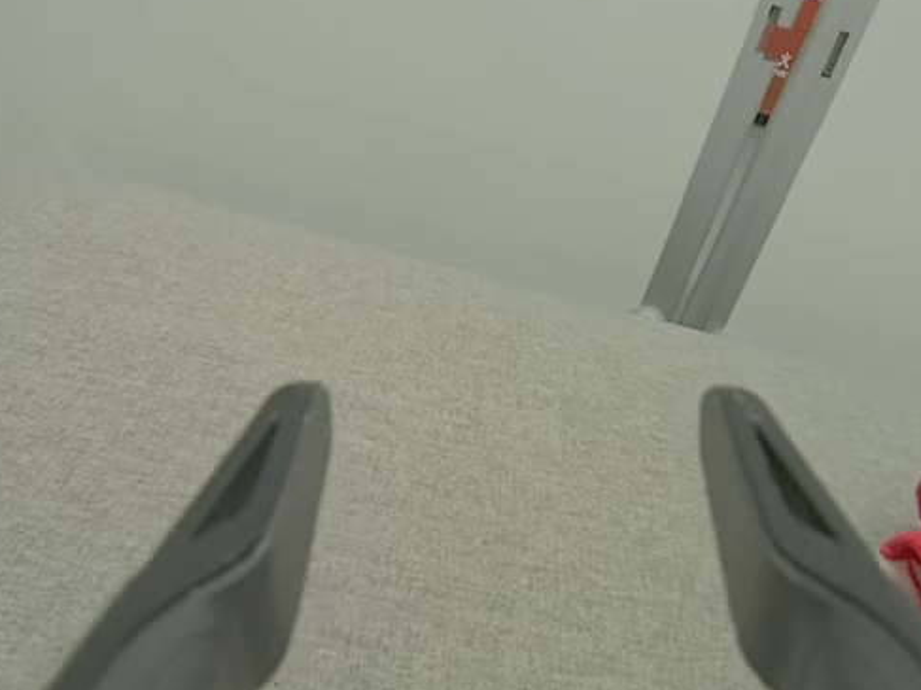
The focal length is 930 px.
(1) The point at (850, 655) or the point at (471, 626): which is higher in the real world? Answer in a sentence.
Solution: Of the point at (850, 655) and the point at (471, 626), the point at (850, 655) is higher.
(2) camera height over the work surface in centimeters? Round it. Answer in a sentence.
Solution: The lens's height over the work surface is 20 centimetres.
